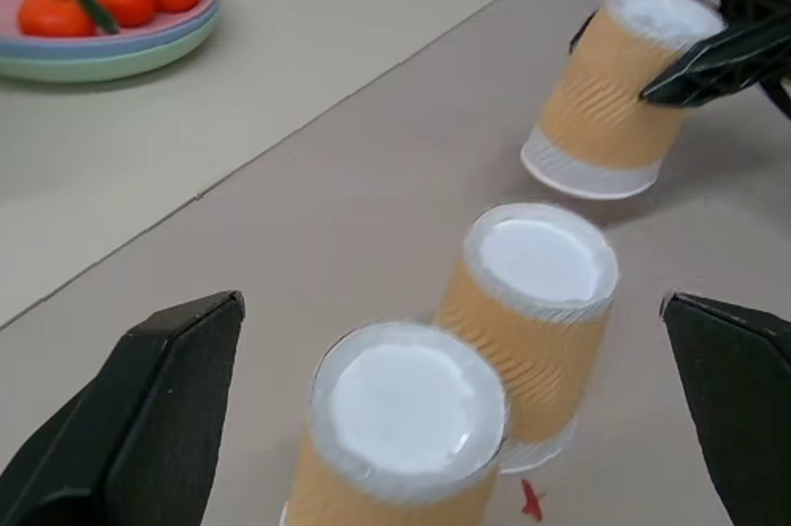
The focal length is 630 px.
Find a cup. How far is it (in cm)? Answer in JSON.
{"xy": [598, 144], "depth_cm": 30.9}
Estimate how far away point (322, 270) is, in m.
0.30
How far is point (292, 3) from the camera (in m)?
0.53
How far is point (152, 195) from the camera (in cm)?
33.2
